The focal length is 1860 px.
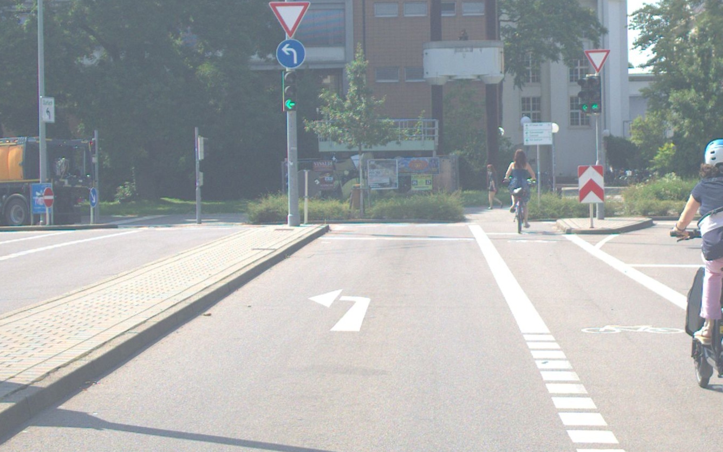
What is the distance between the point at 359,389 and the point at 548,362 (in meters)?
2.06

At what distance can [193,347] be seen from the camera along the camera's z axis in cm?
1466

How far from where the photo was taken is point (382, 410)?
11184mm

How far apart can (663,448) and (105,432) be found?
304 centimetres

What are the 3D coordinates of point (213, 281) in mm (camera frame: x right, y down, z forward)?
(-1607, 598, 20293)

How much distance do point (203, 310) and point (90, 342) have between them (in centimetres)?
357

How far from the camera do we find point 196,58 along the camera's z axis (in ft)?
253

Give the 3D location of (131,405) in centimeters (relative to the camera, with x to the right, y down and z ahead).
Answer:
(-139, 108, 1129)

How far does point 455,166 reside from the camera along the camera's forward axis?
76.3 m

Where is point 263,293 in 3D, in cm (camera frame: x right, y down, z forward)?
(-106, 73, 2010)

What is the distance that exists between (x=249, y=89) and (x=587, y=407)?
67.5 meters

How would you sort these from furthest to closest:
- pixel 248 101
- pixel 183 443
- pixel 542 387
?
1. pixel 248 101
2. pixel 542 387
3. pixel 183 443

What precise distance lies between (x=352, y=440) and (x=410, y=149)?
2605 inches

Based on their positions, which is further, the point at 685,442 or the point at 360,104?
the point at 360,104

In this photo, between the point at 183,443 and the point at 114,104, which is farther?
the point at 114,104

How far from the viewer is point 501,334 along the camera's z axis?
16019 millimetres

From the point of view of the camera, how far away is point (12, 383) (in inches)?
444

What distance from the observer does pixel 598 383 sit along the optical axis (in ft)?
41.5

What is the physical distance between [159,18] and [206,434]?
226 feet

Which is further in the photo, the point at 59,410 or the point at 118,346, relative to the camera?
the point at 118,346

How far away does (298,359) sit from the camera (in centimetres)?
1381

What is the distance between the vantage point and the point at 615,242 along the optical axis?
107 feet

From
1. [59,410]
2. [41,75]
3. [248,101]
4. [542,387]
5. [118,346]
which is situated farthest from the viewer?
[248,101]
